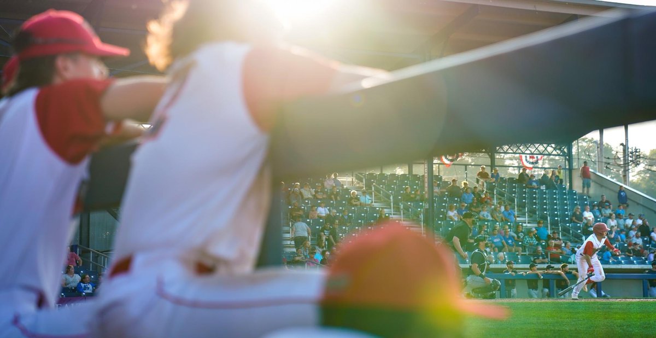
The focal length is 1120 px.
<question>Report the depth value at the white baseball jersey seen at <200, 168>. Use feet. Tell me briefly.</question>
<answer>In camera coordinates, the white baseball jersey seen at <200, 168> has a depth of 9.3 feet.</answer>
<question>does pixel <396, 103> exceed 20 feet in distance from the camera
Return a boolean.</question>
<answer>false</answer>
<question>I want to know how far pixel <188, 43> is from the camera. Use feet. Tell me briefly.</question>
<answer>From the viewpoint of this photo, pixel <188, 43> is 10.2 feet away.</answer>
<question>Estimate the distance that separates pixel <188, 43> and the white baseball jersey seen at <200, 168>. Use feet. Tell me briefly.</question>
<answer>The distance separating pixel <188, 43> and the white baseball jersey seen at <200, 168> is roughly 1.5 feet.</answer>
